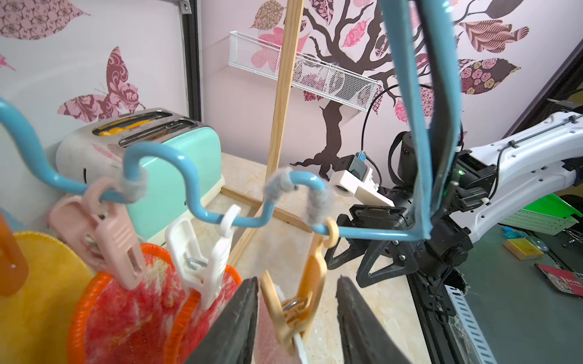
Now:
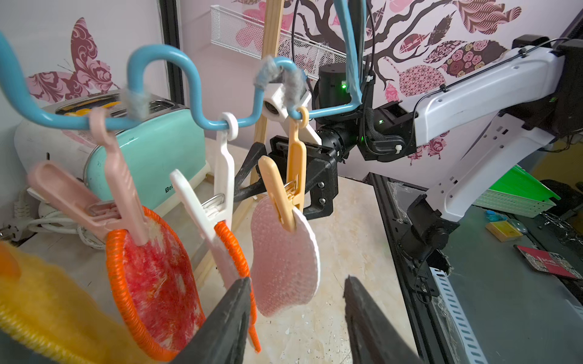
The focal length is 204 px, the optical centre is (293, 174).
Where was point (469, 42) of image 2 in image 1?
[477, 60]
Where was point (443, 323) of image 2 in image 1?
[461, 345]
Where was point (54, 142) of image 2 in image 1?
[90, 159]
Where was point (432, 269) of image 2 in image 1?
[447, 288]
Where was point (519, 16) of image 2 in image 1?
[527, 35]
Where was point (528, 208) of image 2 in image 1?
[548, 225]
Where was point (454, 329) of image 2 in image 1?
[472, 351]
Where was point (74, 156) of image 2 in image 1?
[107, 172]
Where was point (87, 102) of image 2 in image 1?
[118, 122]
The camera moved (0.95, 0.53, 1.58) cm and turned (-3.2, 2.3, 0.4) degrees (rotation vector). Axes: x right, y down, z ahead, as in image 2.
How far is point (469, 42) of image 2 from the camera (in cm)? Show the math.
Match in image 1: (477, 60)
Lens distortion: small, but non-square pixels can throw off triangulation
Estimated depth ≈ 53.9 cm
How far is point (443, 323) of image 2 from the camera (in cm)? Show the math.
Match in image 1: (461, 345)
Lens distortion: small, but non-square pixels can throw off triangulation
Estimated depth ≈ 40.8 cm
